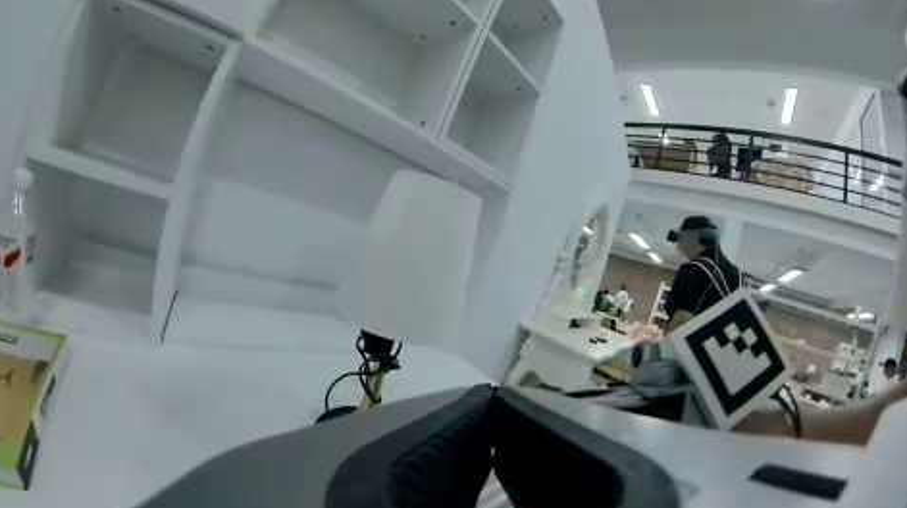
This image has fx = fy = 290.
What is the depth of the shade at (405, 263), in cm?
30.0
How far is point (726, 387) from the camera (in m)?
0.12
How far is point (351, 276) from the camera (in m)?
0.30
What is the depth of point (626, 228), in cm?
509.3
